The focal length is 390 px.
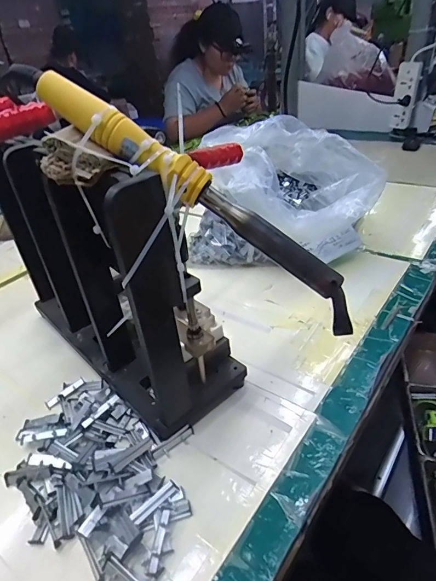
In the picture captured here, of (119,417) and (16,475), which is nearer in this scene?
(16,475)

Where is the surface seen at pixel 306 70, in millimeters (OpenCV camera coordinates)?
(493, -1228, 2149)

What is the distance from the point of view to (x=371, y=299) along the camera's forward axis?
495mm

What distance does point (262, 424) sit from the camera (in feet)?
1.177

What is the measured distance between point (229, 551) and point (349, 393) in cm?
18.0

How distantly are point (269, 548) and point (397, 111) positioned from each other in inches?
43.13

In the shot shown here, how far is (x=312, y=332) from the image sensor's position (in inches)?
17.87

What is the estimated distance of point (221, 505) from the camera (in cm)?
30.1

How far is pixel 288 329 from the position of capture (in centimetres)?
46.6

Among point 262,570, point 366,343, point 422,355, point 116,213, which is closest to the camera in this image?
point 116,213

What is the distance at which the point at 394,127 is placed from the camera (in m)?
1.086

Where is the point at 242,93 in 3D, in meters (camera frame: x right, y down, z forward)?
(0.104, -0.840, 1.645)

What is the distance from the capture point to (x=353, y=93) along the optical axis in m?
1.110

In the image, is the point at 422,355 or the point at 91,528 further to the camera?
the point at 422,355

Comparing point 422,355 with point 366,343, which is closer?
point 366,343

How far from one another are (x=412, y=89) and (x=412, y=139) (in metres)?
0.125

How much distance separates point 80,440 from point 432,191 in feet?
2.495

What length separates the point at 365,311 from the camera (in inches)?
18.70

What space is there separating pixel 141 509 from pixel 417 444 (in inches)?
19.15

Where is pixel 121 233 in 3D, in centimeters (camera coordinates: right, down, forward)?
(-6.1, -3.6, 24.2)

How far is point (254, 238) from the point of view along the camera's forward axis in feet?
0.862

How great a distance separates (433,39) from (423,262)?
0.720 meters

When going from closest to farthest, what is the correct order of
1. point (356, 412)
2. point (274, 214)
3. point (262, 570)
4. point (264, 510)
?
point (262, 570)
point (264, 510)
point (356, 412)
point (274, 214)
